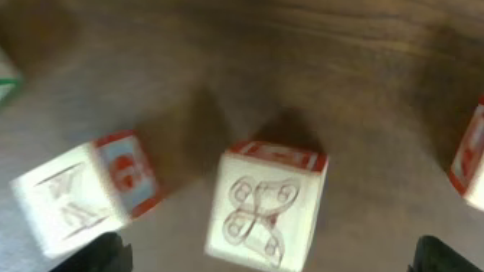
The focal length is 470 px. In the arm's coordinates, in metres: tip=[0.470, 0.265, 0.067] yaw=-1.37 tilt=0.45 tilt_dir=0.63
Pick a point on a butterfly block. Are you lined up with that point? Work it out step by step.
Butterfly block: pixel (272, 174)
Going straight down, the gripper lands at: (298, 200)
Offset right in the image ≈ -0.009 m
Offset up in the image ≈ 0.008 m
Image right, in the arm's axes = (cos(yaw), sin(yaw)) = (cos(-1.37), sin(-1.37)) = (0.199, -0.980)
Image up, in the arm's axes = (-sin(yaw), cos(yaw)) = (0.980, 0.199)
Move = offset right × image right + offset up × image up = -0.009 × (0.199, -0.980) + 0.008 × (0.980, 0.199) = (0.006, 0.010) m
New position = tip + move = (0.470, 0.265) + (0.006, 0.010) = (0.476, 0.275) m
Distance to move = √(0.006² + 0.010²) = 0.012 m
Lined up (within 0.02 m)? 0.012 < 0.02, so yes
